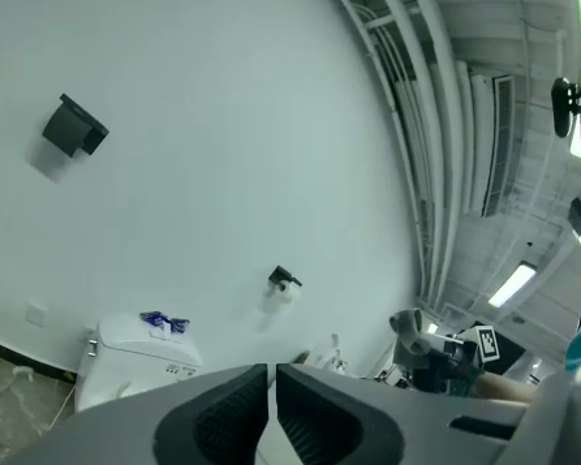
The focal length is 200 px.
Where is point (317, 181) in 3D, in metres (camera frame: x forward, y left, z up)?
(1.135, -0.153, 0.292)

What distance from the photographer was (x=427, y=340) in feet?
0.845

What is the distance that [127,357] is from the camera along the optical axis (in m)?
0.403

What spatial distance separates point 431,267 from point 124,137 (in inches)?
141.48

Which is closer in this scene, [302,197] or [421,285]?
[302,197]

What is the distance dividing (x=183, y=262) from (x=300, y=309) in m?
0.909

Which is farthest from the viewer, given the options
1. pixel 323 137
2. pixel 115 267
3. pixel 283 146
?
pixel 323 137

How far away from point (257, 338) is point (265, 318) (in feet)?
0.520

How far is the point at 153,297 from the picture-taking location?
2.327 feet

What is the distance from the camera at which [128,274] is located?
63.1 cm

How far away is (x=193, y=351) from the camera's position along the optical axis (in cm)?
59.2

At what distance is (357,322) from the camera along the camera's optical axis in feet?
6.866

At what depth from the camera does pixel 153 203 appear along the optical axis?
0.652m

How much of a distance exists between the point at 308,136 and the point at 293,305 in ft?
3.449

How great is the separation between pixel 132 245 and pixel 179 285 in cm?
27.1

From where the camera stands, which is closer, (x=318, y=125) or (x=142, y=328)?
(x=142, y=328)

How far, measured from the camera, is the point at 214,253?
2.803 feet

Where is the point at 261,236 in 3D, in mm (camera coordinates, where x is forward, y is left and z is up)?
(995, 148, -18)

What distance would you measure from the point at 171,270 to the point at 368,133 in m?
1.460

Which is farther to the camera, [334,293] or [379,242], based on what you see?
[379,242]

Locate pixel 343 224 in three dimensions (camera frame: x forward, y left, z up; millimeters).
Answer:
(1391, -372, 60)

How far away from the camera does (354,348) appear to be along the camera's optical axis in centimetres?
238.1

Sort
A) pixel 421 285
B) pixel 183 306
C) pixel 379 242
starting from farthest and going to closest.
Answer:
pixel 421 285 > pixel 379 242 > pixel 183 306
